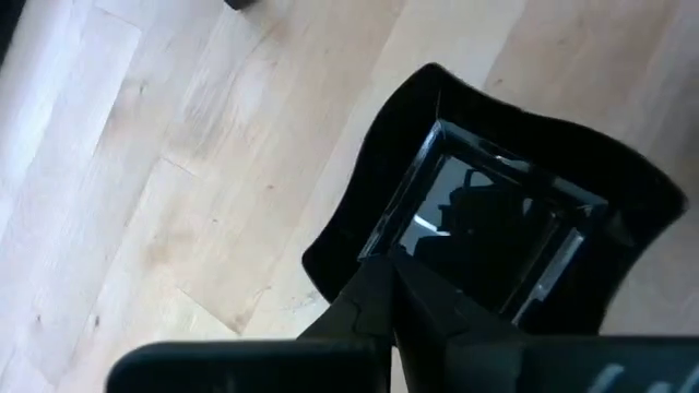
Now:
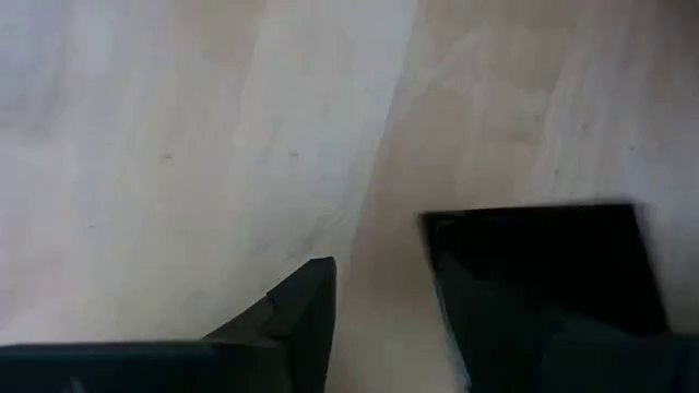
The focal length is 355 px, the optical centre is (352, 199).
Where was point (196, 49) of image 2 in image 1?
[308, 126]
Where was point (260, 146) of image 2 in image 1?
[333, 201]
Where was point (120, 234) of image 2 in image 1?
[230, 237]
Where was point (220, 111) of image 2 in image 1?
[313, 171]
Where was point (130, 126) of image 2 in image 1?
[255, 167]
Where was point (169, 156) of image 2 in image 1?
[273, 193]
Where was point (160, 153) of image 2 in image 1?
[268, 190]
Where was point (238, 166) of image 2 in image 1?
[315, 211]
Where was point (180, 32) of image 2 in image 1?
[301, 112]
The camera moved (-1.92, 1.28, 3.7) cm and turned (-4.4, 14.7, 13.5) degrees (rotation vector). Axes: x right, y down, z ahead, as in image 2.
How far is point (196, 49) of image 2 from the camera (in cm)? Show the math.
Same point in image 1: (308, 126)
Lens distortion: small
Without the rotation = (308, 126) rotated by (4.4, -14.7, -13.5) degrees = (188, 115)
Parallax in y = 115 − 49 = 66 px
Pixels from centre = 115 − 199 = -84 px
Depth = (focal length × move down − pixels from centre × move ahead) / parallax = (355 × 1.28 − (-84) × 3.7) / 66 = (454.4 − (-310.8)) / 66 = 765.2 / 66 = 11.6 cm
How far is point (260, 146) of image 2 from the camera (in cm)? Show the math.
Same point in image 1: (333, 201)
Lens distortion: small
Without the rotation = (333, 201) rotated by (4.4, -14.7, -13.5) degrees = (237, 189)
Parallax in y = 189 − 146 = 43 px
Pixels from centre = 189 − 199 = -10 px
Depth = (focal length × move down − pixels from centre × move ahead) / parallax = (355 × 1.28 − (-10) × 3.7) / 43 = (454.4 − (-37)) / 43 = 491.4 / 43 = 11.4 cm
